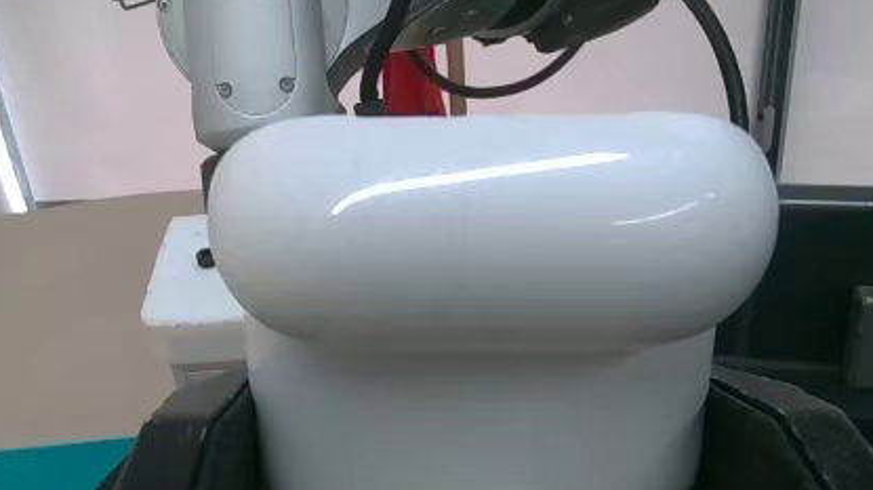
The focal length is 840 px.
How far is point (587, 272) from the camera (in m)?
0.071
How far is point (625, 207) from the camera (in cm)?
7.0
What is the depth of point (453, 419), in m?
0.086
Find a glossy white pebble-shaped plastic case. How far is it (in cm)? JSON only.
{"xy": [486, 299], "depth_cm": 7.3}
